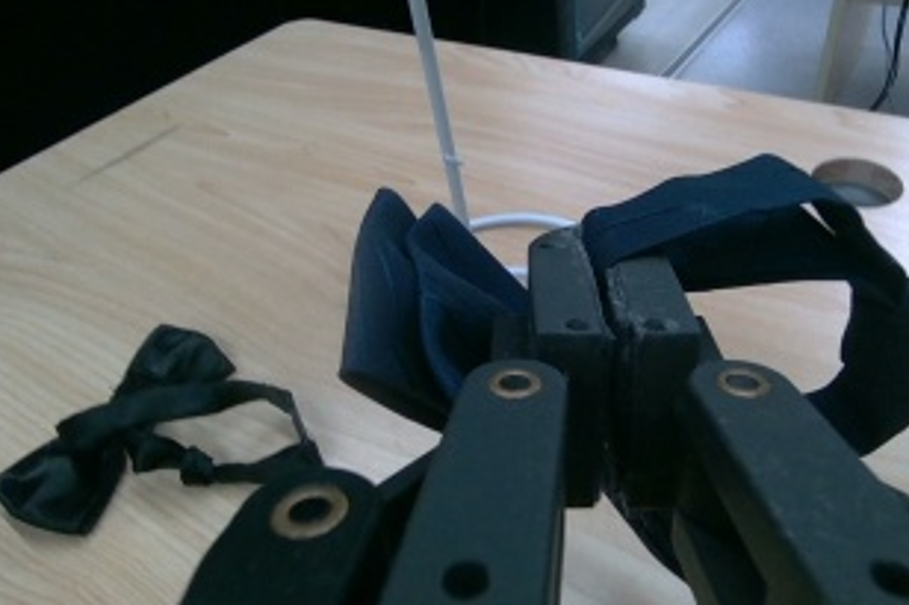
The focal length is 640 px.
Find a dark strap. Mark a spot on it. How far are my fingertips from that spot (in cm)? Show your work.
Where the fingertips would meet: pixel (589, 287), depth ~ 11.2 cm
Dark strap: pixel (54, 488), depth ~ 25.1 cm
Ahead = object depth - fingertip depth = 25.1 - 11.2 = 13.9 cm
Right of the fingertips ~ -20.0 cm
Down from the fingertips ~ 8.7 cm
Distance = sqrt(ahead**2 + right**2 + down**2) = sqrt(13.9**2 + (-20.0)**2 + 8.7**2) = 25.9 cm
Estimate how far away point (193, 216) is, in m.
0.403
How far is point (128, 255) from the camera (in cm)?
38.0
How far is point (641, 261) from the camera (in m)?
0.103
